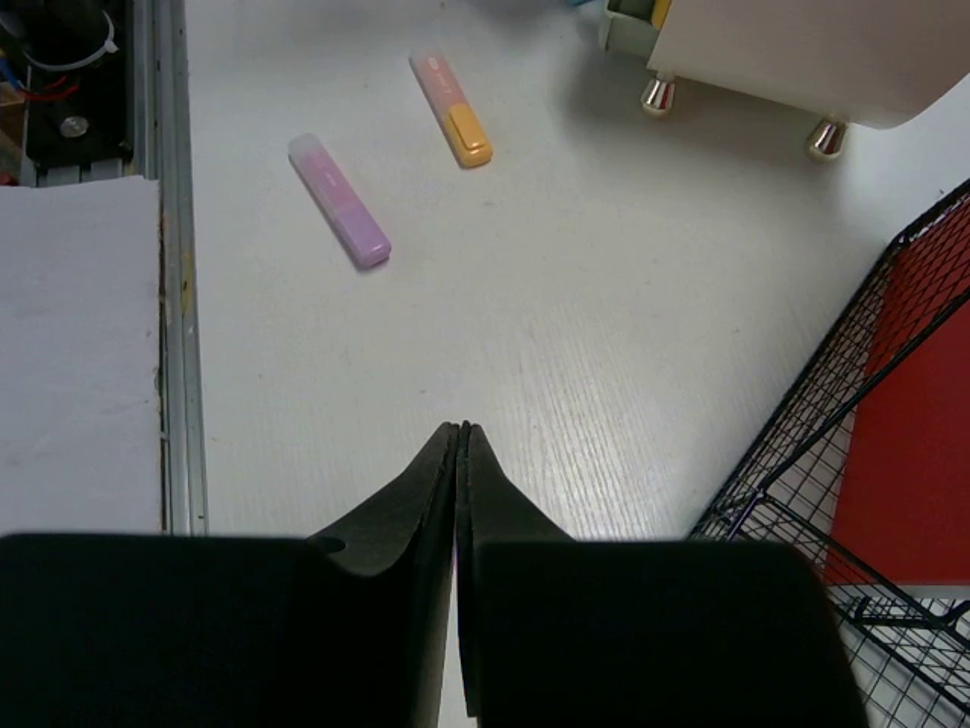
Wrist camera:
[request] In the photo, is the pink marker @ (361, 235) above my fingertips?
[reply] yes
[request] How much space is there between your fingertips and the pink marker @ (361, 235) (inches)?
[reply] approx. 10.8 in
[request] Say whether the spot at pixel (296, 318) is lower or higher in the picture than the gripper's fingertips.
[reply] higher
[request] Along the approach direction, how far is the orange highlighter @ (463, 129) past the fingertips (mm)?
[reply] approx. 320 mm
